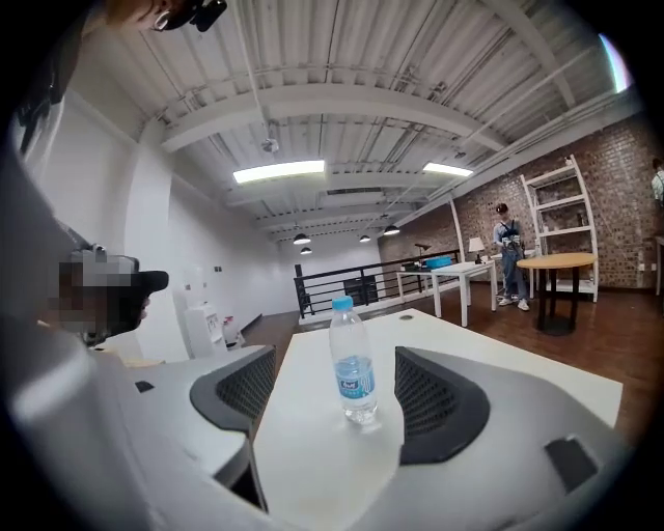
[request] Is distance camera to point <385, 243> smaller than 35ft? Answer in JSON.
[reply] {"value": true}
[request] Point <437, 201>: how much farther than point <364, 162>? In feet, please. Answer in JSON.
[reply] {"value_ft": 4.6}
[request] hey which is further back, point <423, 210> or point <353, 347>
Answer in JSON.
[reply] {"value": "point <423, 210>"}
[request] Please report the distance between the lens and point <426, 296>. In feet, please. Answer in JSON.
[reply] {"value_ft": 11.6}
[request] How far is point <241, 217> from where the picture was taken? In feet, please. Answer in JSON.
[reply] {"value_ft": 12.1}
